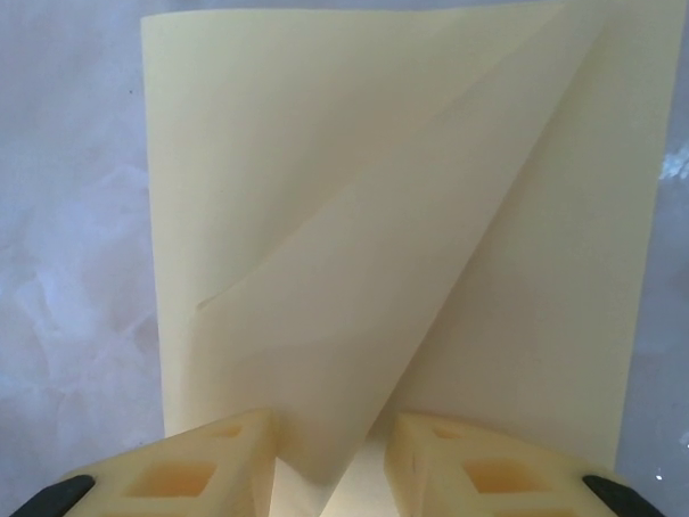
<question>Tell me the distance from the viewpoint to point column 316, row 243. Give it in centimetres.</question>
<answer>Roughly 8.6 centimetres.</answer>
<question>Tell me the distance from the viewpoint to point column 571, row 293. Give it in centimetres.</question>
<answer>Roughly 7.4 centimetres.</answer>
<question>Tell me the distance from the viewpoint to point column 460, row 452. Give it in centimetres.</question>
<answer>Roughly 6.9 centimetres.</answer>
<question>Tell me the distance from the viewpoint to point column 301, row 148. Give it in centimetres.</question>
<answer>Roughly 8.7 centimetres.</answer>
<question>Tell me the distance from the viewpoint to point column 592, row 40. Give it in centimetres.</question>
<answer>Roughly 6.7 centimetres.</answer>
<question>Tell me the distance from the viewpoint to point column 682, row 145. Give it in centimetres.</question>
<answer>Roughly 6.8 centimetres.</answer>
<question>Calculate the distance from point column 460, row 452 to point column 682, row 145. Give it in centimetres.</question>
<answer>Roughly 5.8 centimetres.</answer>
